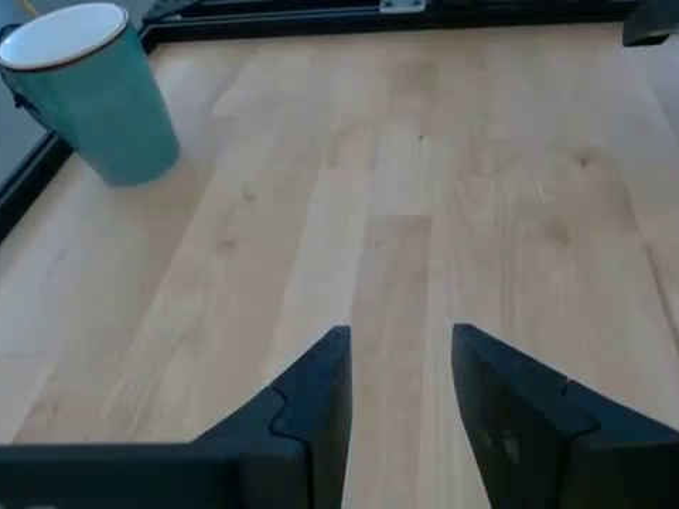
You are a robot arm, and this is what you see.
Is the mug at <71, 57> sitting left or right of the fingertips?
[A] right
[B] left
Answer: B
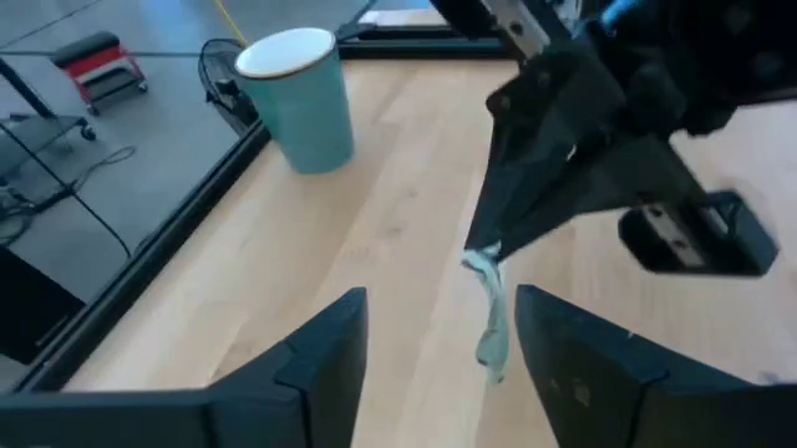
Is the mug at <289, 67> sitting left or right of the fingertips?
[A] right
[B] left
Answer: B
